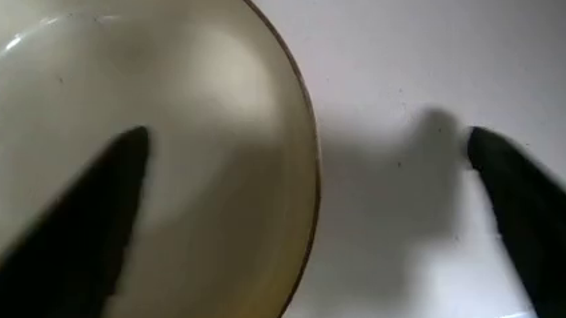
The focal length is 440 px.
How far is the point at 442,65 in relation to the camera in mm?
143

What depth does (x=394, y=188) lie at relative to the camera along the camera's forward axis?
0.143 meters

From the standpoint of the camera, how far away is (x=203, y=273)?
15.4 cm

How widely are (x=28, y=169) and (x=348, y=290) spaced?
0.409 ft

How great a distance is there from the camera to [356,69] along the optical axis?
14.6 cm

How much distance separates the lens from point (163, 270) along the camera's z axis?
0.155 meters

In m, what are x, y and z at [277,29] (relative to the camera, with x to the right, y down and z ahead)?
(-0.002, -0.045, 0.150)

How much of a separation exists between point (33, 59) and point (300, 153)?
0.356 ft

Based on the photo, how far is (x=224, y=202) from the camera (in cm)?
15.6

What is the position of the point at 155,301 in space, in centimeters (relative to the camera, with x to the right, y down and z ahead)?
(-4.5, 5.0, 15.3)

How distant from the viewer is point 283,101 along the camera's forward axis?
14.8 centimetres

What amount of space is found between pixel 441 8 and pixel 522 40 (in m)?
0.028

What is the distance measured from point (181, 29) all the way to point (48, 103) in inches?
2.32

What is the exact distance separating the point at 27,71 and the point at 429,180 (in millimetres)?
152

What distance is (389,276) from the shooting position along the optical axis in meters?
0.142

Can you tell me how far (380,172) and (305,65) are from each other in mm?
44

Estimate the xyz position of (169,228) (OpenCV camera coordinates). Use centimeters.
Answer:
(-4.0, 2.5, 15.7)

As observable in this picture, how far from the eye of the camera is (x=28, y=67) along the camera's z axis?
0.540 feet
